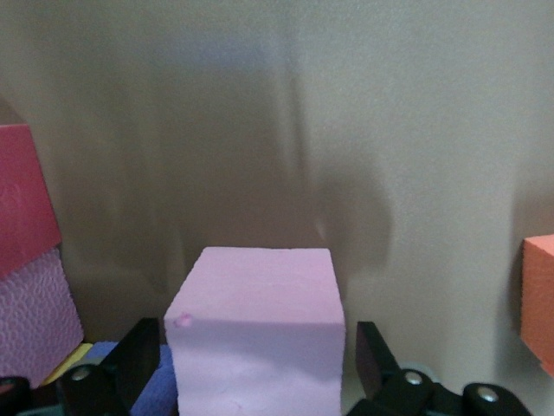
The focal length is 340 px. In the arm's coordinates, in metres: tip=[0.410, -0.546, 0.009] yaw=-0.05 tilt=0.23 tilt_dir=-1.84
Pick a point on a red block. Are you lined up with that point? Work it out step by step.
Red block: pixel (29, 231)
Where the gripper would land: (262, 317)
Error right in the image ≈ -0.105 m
Error up in the image ≈ 0.055 m
Image right, in the arm's axes = (cos(yaw), sin(yaw)) = (cos(-0.05), sin(-0.05)) = (0.999, -0.050)
Image up, in the arm's axes = (-sin(yaw), cos(yaw)) = (0.050, 0.999)
Move = error right × image right + error up × image up = -0.105 × (0.999, -0.050) + 0.055 × (0.050, 0.999) = (-0.102, 0.060) m
Target = tip + move = (0.410, -0.546) + (-0.102, 0.060) = (0.308, -0.486) m
Distance to move = √((-0.102)² + 0.060²) = 0.118 m
Lined up (within 0.02 m)? 0.118 ≥ 0.02, so no
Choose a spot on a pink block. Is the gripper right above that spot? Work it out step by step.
Pink block: pixel (254, 318)
Where the gripper would land: (262, 317)
Error right in the image ≈ 0.006 m, ignoring height (the point only appears left of the landing spot because of the viewpoint)
Error up in the image ≈ 0.043 m
Image right, in the arm's axes = (cos(yaw), sin(yaw)) = (cos(-0.05), sin(-0.05)) = (0.999, -0.050)
Image up, in the arm's axes = (-sin(yaw), cos(yaw)) = (0.050, 0.999)
Move = error right × image right + error up × image up = 0.006 × (0.999, -0.050) + 0.043 × (0.050, 0.999) = (0.008, 0.043) m
Target = tip + move = (0.410, -0.546) + (0.008, 0.043) = (0.418, -0.503) m
Distance to move = √(0.008² + 0.043²) = 0.044 m
Lined up (within 0.02 m)? 0.044 ≥ 0.02, so no
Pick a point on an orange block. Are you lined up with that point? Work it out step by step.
Orange block: pixel (537, 302)
Where the gripper would land: (262, 317)
Error right in the image ≈ 0.132 m
Error up in the image ≈ 0.019 m
Image right, in the arm's axes = (cos(yaw), sin(yaw)) = (cos(-0.05), sin(-0.05)) = (0.999, -0.050)
Image up, in the arm's axes = (-sin(yaw), cos(yaw)) = (0.050, 0.999)
Move = error right × image right + error up × image up = 0.132 × (0.999, -0.050) + 0.019 × (0.050, 0.999) = (0.133, 0.012) m
Target = tip + move = (0.410, -0.546) + (0.133, 0.012) = (0.543, -0.534) m
Distance to move = √(0.133² + 0.012²) = 0.134 m
Lined up (within 0.02 m)? 0.134 ≥ 0.02, so no
